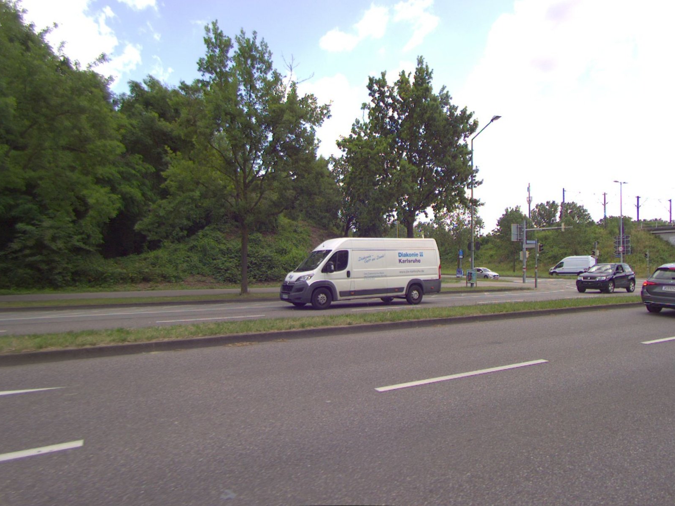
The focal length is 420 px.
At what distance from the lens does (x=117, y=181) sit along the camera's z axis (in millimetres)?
24356

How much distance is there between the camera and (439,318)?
926cm

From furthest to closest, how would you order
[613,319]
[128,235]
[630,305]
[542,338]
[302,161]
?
[128,235] → [302,161] → [630,305] → [613,319] → [542,338]

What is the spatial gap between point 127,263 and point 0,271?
528 centimetres

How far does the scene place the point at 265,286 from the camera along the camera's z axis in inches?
897

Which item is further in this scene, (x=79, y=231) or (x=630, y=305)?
(x=79, y=231)

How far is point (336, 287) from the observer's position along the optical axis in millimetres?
14394

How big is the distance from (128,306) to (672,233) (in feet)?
238

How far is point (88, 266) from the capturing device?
21.8 m

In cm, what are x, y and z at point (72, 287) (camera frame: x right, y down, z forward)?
(-1261, 160, 2019)

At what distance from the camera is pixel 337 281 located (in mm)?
14840

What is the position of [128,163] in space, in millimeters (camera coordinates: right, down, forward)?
(-12416, -5140, 25241)

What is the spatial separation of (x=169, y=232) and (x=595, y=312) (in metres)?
25.1

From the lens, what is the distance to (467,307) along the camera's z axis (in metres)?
10.2

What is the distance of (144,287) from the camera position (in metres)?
20.9

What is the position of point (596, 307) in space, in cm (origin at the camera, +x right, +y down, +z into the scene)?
(763, 153, 1199)

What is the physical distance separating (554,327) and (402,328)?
331cm

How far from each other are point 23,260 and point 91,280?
3.16m

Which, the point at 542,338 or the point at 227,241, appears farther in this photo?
the point at 227,241

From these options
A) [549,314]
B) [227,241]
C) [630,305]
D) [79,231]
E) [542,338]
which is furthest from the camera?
[227,241]

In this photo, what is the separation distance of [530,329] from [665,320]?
413 centimetres

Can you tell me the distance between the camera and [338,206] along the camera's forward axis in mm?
39380
